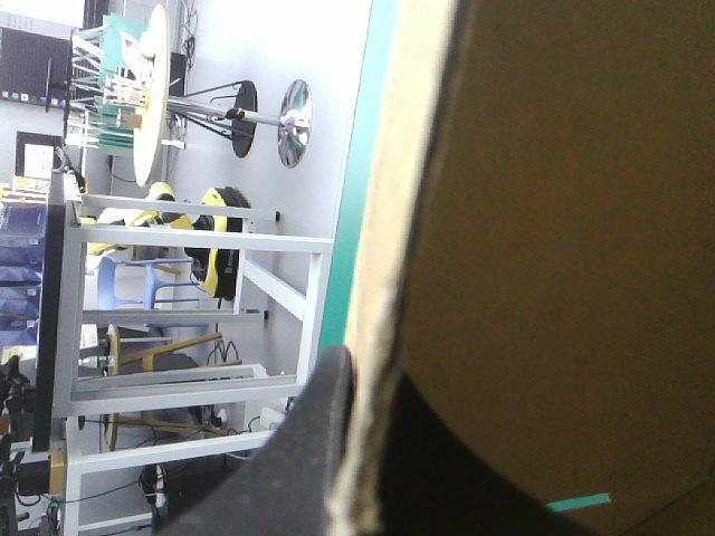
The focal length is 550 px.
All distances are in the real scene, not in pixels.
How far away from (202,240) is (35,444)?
0.847 m

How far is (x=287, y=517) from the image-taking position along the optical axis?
0.061m

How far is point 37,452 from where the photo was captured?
5.959 ft

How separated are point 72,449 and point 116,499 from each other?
19.56 inches

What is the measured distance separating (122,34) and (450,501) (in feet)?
13.198

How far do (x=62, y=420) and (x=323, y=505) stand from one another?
2234 millimetres

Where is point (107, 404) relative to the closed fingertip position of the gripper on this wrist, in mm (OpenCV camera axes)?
(-831, 525, 1763)

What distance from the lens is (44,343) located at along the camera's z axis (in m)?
1.790

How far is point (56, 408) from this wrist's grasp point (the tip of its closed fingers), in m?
2.051

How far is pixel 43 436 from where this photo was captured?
5.965ft

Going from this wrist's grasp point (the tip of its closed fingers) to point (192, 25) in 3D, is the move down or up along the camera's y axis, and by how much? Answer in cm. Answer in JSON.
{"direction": "up", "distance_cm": 199.1}

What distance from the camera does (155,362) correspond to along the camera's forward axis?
3543mm

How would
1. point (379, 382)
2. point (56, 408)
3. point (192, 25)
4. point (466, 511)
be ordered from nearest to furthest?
point (466, 511)
point (379, 382)
point (56, 408)
point (192, 25)

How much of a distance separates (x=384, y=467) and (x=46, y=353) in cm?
201.4

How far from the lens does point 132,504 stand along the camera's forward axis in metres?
2.258

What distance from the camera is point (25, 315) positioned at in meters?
2.373

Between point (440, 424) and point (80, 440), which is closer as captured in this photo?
point (440, 424)

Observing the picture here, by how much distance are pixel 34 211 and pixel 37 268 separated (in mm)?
247

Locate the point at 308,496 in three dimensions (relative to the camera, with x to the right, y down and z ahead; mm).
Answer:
(-5, 30, 66)

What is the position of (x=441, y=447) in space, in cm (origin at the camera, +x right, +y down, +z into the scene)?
(1.2, 2.9, 7.8)

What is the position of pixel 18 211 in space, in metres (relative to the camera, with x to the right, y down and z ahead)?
(-1.421, -0.123, 2.369)

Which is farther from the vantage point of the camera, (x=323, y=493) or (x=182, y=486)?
(x=182, y=486)

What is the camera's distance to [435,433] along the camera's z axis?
0.081 metres

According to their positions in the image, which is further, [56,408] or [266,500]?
[56,408]

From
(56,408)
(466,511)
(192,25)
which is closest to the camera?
(466,511)

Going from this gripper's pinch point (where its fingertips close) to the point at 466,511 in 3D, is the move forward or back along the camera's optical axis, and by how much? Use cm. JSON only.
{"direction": "back", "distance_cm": 5.9}

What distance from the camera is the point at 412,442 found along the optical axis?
0.258 feet
